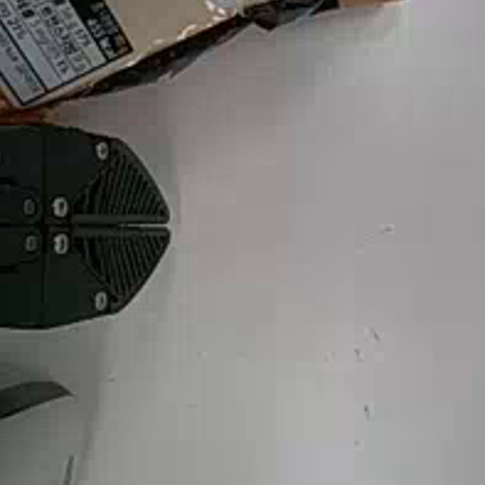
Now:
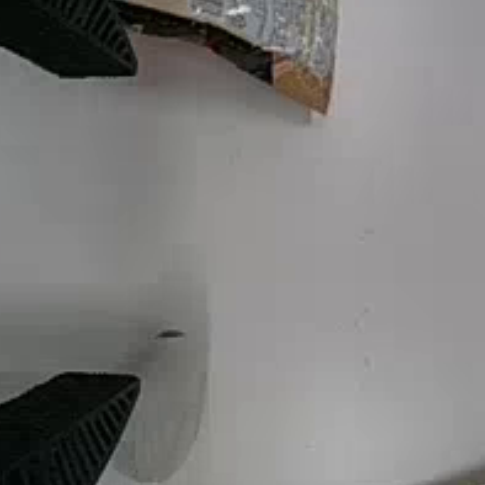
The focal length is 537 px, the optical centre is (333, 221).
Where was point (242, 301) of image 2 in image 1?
[175, 326]
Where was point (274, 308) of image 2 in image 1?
[227, 339]
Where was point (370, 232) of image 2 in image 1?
[391, 233]
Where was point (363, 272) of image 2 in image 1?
[372, 291]
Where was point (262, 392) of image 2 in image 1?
[189, 467]
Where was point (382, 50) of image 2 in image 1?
out of view
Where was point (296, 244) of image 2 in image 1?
[276, 243]
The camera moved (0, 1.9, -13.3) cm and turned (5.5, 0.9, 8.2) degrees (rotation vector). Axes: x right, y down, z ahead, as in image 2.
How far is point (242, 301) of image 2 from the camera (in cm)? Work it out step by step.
In image 1: (175, 326)
Lens distortion: small
With the camera's turn undone = (175, 326) rotated by (-5.5, -0.9, -8.2) degrees = (182, 404)
Parallax in y = 404 - 301 = 103 px
Pixels from centre = 404 - 221 = 183 px
Depth = (focal length * move down - pixels from centre * move ahead) / parallax = (537 * 1.9 - 183 * (-13.3)) / 103 = (1020.3 - (-2433.9)) / 103 = 3454.2 / 103 = 33.5 cm
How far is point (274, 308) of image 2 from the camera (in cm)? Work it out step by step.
In image 1: (227, 339)
Lens distortion: small
With the camera's turn undone = (227, 339) rotated by (-5.5, -0.9, -8.2) degrees = (237, 410)
Parallax in y = 410 - 308 = 102 px
Pixels from centre = 410 - 221 = 189 px
Depth = (focal length * move down - pixels from centre * move ahead) / parallax = (537 * 1.9 - 189 * (-13.3)) / 102 = (1020.3 - (-2513.7)) / 102 = 3534 / 102 = 34.6 cm
